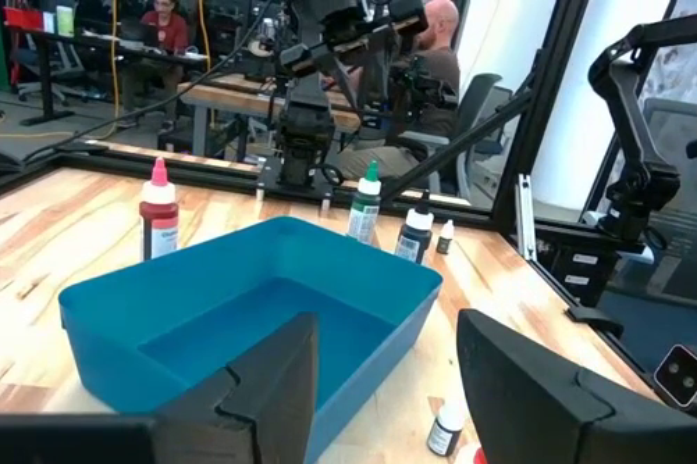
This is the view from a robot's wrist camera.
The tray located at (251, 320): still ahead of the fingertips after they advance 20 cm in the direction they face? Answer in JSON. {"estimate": true}
